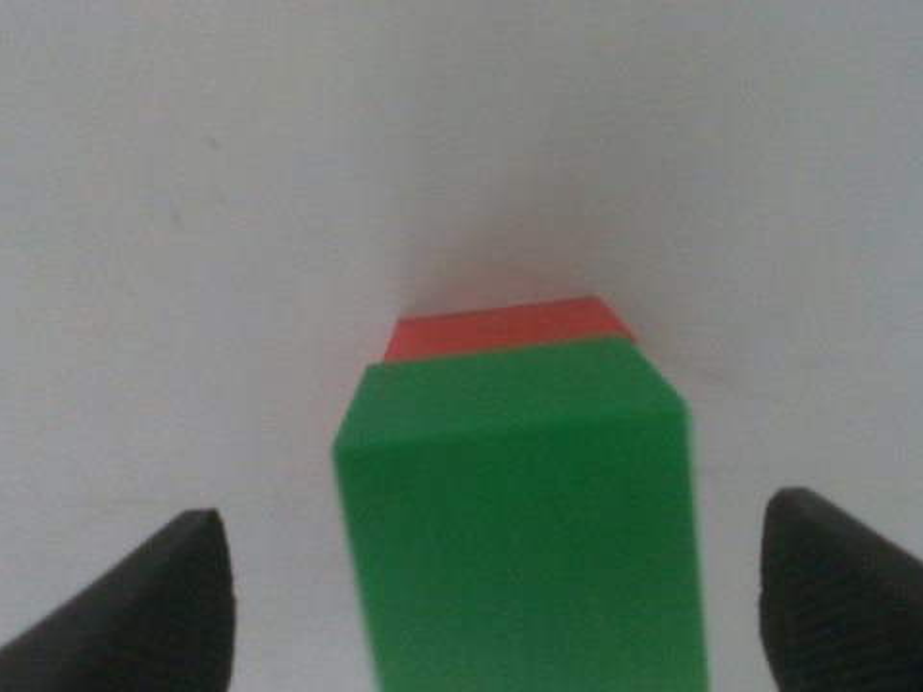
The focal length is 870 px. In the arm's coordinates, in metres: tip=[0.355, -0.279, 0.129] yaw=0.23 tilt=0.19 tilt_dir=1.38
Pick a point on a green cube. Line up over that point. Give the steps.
Green cube: at (523, 519)
Where the gripper would land: (501, 560)
Offset right in the picture ~ 0.003 m
Offset up in the picture ~ 0.005 m
Picture right, in the arm's axes = (cos(yaw), sin(yaw)) = (cos(0.23), sin(0.23)) = (0.974, 0.228)
Picture up, in the arm's axes = (-sin(yaw), cos(yaw)) = (-0.228, 0.974)
Move = offset right * picture right + offset up * picture up = 0.003 * (0.974, 0.228) + 0.005 * (-0.228, 0.974) = (0.002, 0.006) m
New position = tip + move = (0.355, -0.279) + (0.002, 0.006) = (0.357, -0.273) m
Length of the move = sqrt(0.002**2 + 0.006**2) = 0.006 m
Lined up before the move (within 0.02 m)? 0.006 < 0.02, so yes
